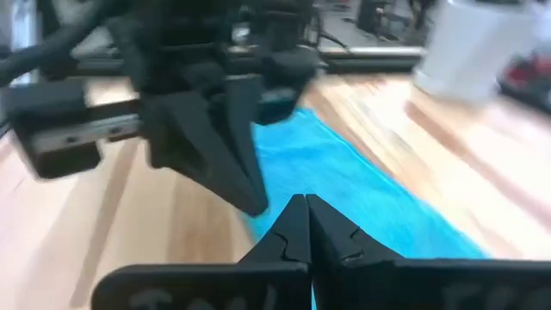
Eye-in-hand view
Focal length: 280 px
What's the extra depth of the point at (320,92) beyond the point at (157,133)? 30.0 cm, approximately.
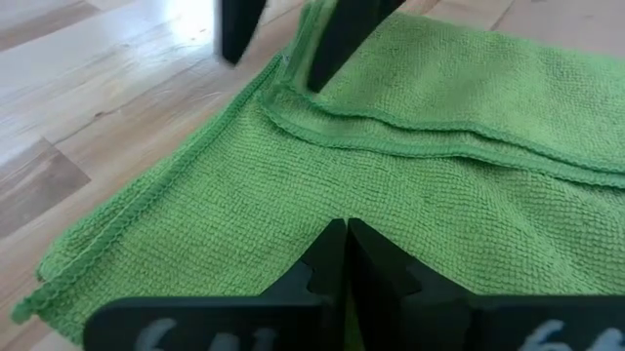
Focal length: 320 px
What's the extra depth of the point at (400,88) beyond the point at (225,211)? 3.6 cm, approximately.
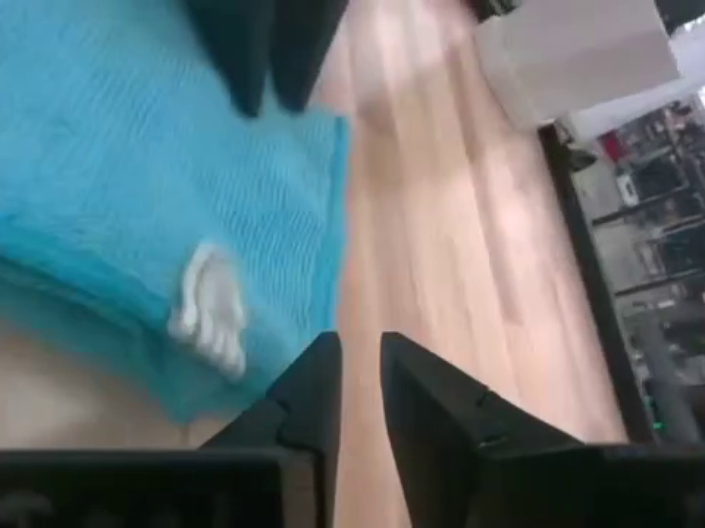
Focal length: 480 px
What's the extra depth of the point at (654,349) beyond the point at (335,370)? 261.9 cm, approximately.
